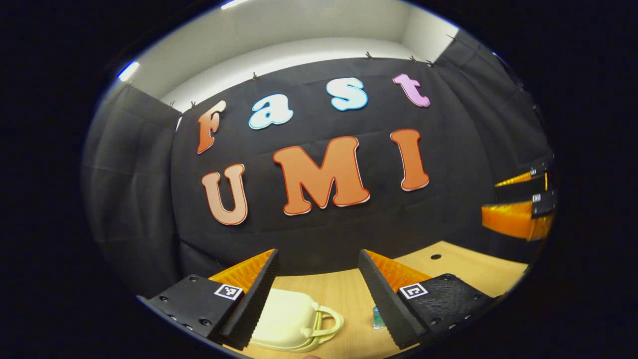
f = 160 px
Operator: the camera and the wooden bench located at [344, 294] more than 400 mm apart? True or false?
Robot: true
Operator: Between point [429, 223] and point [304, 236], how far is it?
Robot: It comes to 666 mm.
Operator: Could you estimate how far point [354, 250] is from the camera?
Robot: About 719 mm.
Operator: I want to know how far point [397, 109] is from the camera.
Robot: 703 mm from the camera.
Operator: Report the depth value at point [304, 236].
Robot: Estimated at 734 mm.
